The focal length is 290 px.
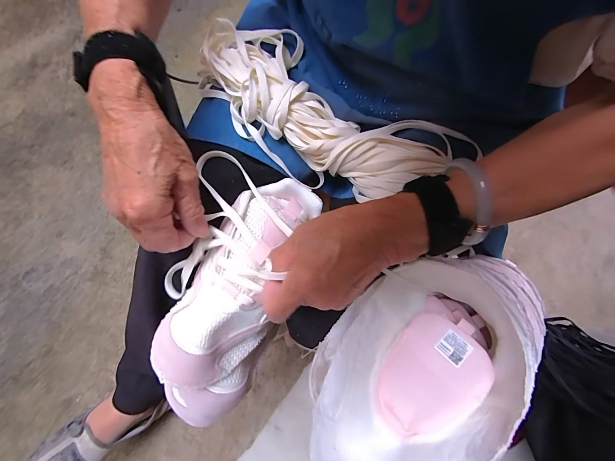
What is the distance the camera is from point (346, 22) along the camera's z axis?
0.246 metres

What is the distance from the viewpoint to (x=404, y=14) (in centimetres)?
23.6

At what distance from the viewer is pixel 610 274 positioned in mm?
719

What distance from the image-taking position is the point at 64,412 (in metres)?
0.557

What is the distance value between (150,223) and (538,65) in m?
0.337

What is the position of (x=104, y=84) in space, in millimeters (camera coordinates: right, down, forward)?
(-140, -100, 198)

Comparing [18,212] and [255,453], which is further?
[18,212]

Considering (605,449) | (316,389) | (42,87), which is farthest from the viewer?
(42,87)

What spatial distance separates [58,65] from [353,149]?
90.7cm

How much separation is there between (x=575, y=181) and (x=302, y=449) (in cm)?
61.3

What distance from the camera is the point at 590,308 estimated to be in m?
0.666

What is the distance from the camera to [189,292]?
29.8 cm

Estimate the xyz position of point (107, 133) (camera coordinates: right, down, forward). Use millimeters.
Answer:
(-142, -69, 204)

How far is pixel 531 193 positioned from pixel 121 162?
11.25 inches

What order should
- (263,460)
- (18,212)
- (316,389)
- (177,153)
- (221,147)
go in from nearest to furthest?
(177,153)
(316,389)
(221,147)
(263,460)
(18,212)

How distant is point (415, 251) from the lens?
8.70 inches

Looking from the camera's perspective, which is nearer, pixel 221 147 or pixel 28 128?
pixel 221 147

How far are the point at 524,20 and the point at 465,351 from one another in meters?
0.267

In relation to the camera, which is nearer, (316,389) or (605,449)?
(316,389)

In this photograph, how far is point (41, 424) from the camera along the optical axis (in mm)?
548

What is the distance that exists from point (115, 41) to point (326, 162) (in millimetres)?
207

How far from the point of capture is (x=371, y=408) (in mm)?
254

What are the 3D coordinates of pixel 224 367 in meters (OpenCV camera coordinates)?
(-0.075, 0.125, 0.261)
